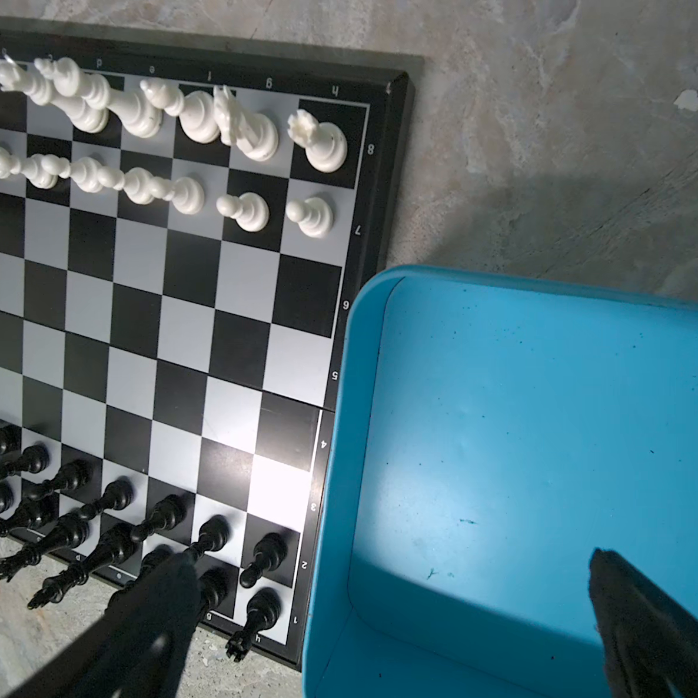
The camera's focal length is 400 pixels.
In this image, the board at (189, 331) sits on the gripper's left.
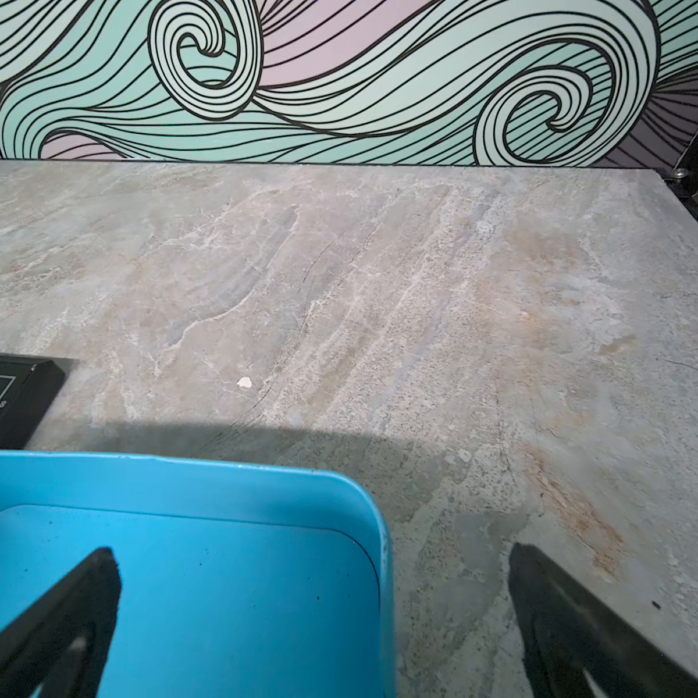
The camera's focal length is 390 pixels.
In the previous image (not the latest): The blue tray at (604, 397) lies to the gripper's right.
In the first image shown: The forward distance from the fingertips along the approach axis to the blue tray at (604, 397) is 8 cm.
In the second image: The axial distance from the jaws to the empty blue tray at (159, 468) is 4 cm.
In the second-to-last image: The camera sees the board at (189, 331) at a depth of 20 cm.
